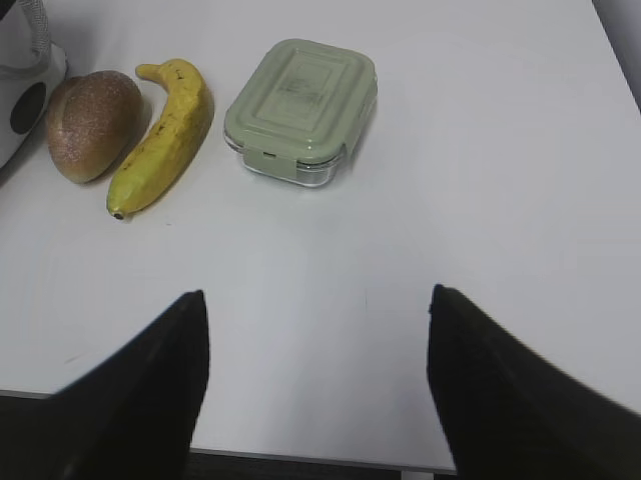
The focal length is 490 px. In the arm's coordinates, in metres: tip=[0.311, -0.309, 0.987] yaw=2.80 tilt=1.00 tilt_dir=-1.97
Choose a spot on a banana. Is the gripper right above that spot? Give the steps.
Banana: at (165, 131)
Going straight down, the gripper lands at: (277, 457)
Gap right in the picture ≈ -0.105 m
Gap up in the picture ≈ 0.250 m
Picture right, in the arm's axes = (cos(yaw), sin(yaw)) = (cos(2.80), sin(2.80)) = (-0.942, 0.335)
Picture up, in the arm's axes = (-sin(yaw), cos(yaw)) = (-0.335, -0.942)
Move = gap right × picture right + gap up × picture up = -0.105 × (-0.942, 0.335) + 0.250 × (-0.335, -0.942) = (0.015, -0.271) m
Target = tip + move = (0.311, -0.309) + (0.015, -0.271) = (0.326, -0.580) m
Length of the move = √(0.015² + (-0.271)²) = 0.271 m
Lined up (within 0.02 m)? 0.271 ≥ 0.02, so no
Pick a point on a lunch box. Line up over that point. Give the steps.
Lunch box: at (300, 110)
Going straight down, the gripper lands at: (277, 457)
Gap right in the picture ≈ 0.008 m
Gap up in the picture ≈ 0.253 m
Picture right, in the arm's axes = (cos(yaw), sin(yaw)) = (cos(2.80), sin(2.80)) = (-0.942, 0.335)
Picture up, in the arm's axes = (-sin(yaw), cos(yaw)) = (-0.335, -0.942)
Move = gap right × picture right + gap up × picture up = 0.008 × (-0.942, 0.335) + 0.253 × (-0.335, -0.942) = (-0.092, -0.236) m
Target = tip + move = (0.311, -0.309) + (-0.092, -0.236) = (0.219, -0.545) m
Length of the move = √((-0.092)² + (-0.236)²) = 0.253 m
Lined up before the move (within 0.02 m)? 0.253 ≥ 0.02, so no
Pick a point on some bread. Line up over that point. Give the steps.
Bread: at (94, 124)
Going straight down, the gripper lands at: (277, 457)
Gap right in the picture ≈ -0.157 m
Gap up in the picture ≈ 0.242 m
Picture right, in the arm's axes = (cos(yaw), sin(yaw)) = (cos(2.80), sin(2.80)) = (-0.942, 0.335)
Picture up, in the arm's axes = (-sin(yaw), cos(yaw)) = (-0.335, -0.942)
Move = gap right × picture right + gap up × picture up = -0.157 × (-0.942, 0.335) + 0.242 × (-0.335, -0.942) = (0.067, -0.281) m
Target = tip + move = (0.311, -0.309) + (0.067, -0.281) = (0.378, -0.590) m
Length of the move = √(0.067² + (-0.281)²) = 0.289 m
Lined up before the move (within 0.02 m)? 0.289 ≥ 0.02, so no
